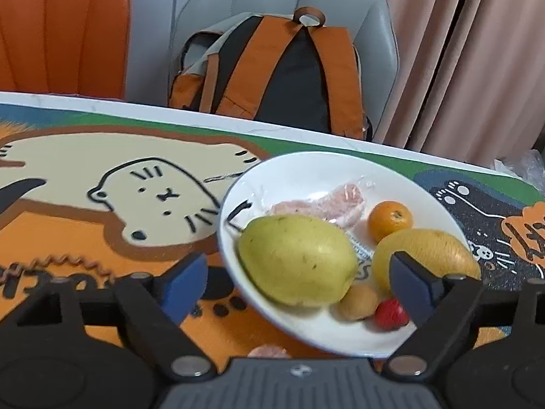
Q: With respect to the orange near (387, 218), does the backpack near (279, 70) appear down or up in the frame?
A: up
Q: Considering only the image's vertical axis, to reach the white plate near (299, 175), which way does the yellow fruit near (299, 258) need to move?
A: up
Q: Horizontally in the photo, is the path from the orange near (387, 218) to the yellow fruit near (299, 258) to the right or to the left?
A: left
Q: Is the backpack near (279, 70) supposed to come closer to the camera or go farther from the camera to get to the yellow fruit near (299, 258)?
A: closer
